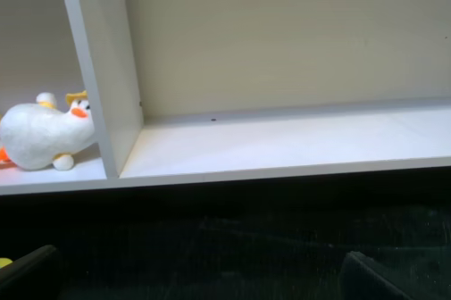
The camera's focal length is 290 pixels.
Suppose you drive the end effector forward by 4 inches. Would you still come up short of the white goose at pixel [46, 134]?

yes

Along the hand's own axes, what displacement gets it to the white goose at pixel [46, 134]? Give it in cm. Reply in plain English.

In the tool frame, the offset from the fingertips to the white goose at pixel [46, 134] is 17.7 centimeters left, 5.1 centimeters down and 22.5 centimeters forward.

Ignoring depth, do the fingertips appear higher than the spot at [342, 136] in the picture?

No.

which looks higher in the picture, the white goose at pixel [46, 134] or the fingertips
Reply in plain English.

The white goose at pixel [46, 134] is higher in the picture.

